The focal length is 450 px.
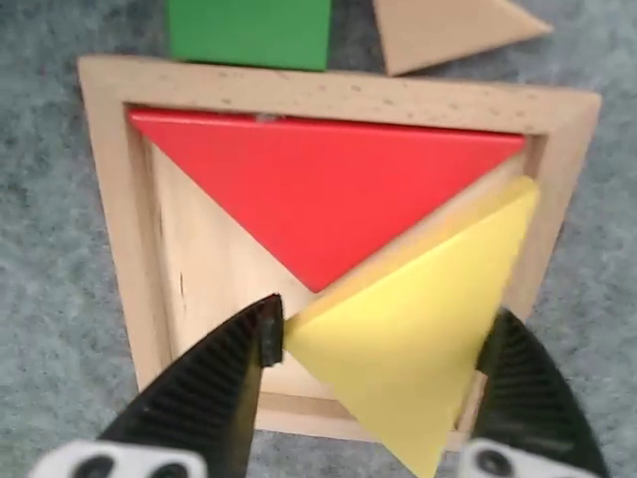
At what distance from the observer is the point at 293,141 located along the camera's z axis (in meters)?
0.110

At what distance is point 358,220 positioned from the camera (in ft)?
0.391

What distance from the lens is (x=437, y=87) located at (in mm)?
102

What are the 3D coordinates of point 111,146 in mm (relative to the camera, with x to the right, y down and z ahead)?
(-55, -24, 115)

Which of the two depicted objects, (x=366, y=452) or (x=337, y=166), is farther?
(x=366, y=452)

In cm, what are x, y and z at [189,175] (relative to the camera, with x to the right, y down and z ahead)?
(-3.6, -1.6, 11.6)

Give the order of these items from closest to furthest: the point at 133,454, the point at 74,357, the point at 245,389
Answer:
the point at 133,454, the point at 245,389, the point at 74,357

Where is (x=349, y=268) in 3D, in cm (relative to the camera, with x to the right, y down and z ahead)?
(0.6, 0.8, 12.7)

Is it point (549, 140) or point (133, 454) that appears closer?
point (133, 454)

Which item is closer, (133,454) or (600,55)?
(133,454)

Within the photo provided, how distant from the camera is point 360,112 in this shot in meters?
0.106

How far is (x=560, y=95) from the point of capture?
0.332 feet

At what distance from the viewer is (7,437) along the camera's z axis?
189mm

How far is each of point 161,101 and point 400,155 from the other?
0.059 metres

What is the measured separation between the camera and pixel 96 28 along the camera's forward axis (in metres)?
0.110

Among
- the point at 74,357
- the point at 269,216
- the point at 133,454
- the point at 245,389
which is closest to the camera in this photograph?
the point at 133,454

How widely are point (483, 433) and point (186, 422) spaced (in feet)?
0.176

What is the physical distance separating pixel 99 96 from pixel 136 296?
6.0 centimetres

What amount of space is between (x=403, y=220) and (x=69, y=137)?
3.70 inches

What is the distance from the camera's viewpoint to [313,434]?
0.521 feet

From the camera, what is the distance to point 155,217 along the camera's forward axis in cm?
13.0

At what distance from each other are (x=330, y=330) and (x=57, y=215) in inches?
3.54

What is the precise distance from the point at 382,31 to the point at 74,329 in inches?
5.48
